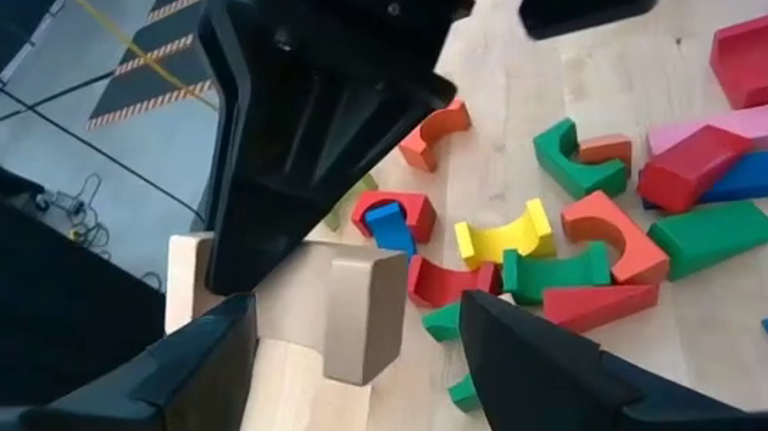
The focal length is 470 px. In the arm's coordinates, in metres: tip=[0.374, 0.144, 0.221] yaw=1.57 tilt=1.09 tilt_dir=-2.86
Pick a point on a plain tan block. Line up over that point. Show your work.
Plain tan block: at (358, 316)
Spot straight below the gripper: (373, 325)
Gap right in the image ≈ -0.003 m
Gap up in the image ≈ 0.002 m
Image right, in the arm's axes = (cos(yaw), sin(yaw)) = (cos(1.57), sin(1.57)) = (0.001, 1.000)
Image up, in the arm's axes = (-sin(yaw), cos(yaw)) = (-1.000, 0.001)
Move = gap right × image right + gap up × image up = -0.003 × (0.001, 1.000) + 0.002 × (-1.000, 0.001) = (-0.002, -0.003) m
Goal = tip + move = (0.374, 0.144) + (-0.002, -0.003) = (0.372, 0.141) m
Distance to move = √((-0.002)² + (-0.003)²) = 0.004 m
Lined up before moving (within 0.02 m)? 0.004 < 0.02, so yes
